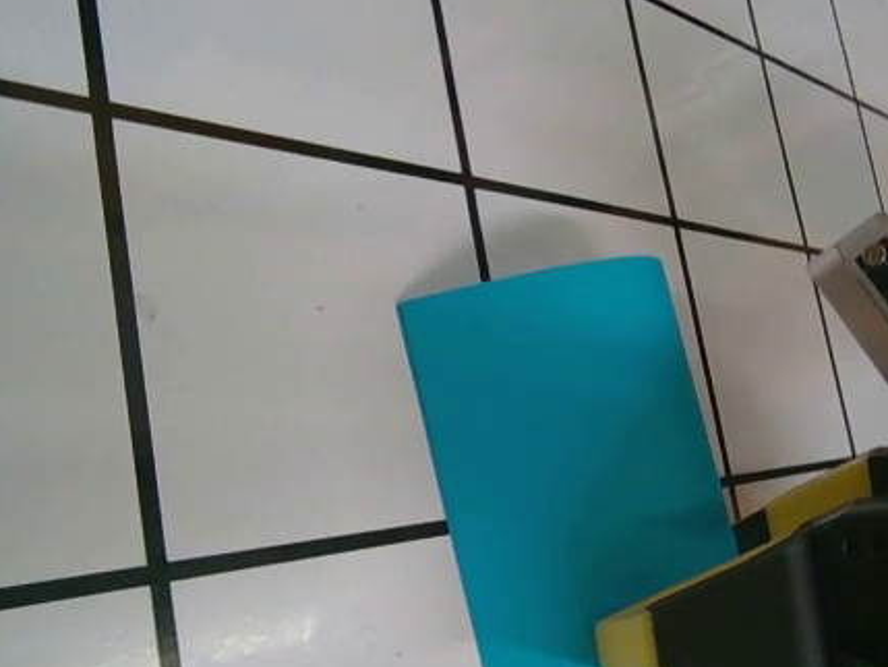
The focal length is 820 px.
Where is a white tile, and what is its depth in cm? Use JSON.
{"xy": [13, 442], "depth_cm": 15.0}
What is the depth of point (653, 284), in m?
0.240
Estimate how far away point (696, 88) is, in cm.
34.5
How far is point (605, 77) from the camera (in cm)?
30.2
